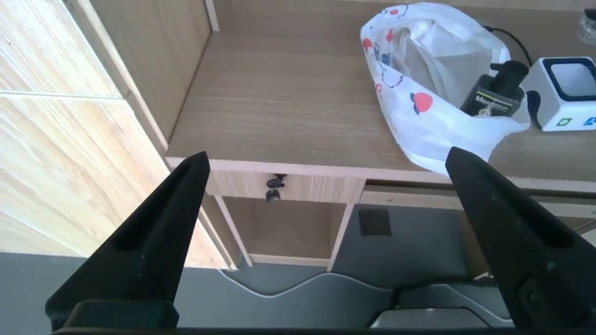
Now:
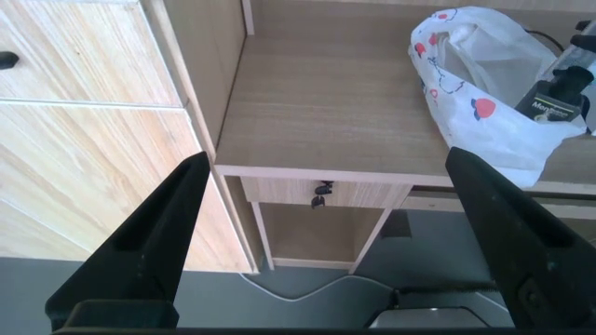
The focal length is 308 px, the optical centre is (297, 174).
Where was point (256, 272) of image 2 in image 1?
[234, 268]
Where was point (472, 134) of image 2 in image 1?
[414, 128]
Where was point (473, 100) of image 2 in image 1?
[412, 94]
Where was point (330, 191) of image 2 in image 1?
[282, 184]
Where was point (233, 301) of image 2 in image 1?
[210, 297]
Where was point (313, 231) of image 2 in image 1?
[290, 228]
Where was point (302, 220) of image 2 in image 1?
[279, 216]
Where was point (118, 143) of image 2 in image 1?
[69, 135]
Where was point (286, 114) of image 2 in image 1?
[241, 109]
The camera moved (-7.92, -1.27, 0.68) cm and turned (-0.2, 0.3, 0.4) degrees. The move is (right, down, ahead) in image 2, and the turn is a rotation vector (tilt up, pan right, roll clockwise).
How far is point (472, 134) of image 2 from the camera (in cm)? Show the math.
In image 1: (414, 128)
Lens distortion: small
Corrected for the turn = (414, 128) rotated by (0.2, -0.3, -0.4) degrees = (412, 126)
Disparity in x = 412 - 472 = -60 px
Pixels from centre = 412 - 297 = 115 px
Depth = (focal length · move right - pixels from centre · move ahead) / disparity = (308 · (-7.92) - 115 · 0.68) / (-60) = (-2439.36 - 78.2) / (-60) = -2517.56 / (-60) = 42.0 cm
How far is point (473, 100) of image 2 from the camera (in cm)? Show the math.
In image 1: (412, 94)
Lens distortion: small
Corrected for the turn = (412, 94) rotated by (0.2, -0.3, -0.4) degrees = (410, 92)
Disparity in x = 410 - 473 = -63 px
Pixels from centre = 410 - 297 = 113 px
Depth = (focal length · move right - pixels from centre · move ahead) / disparity = (308 · (-7.92) - 113 · 0.68) / (-63) = (-2439.36 - 76.84) / (-63) = -2516.2 / (-63) = 39.9 cm
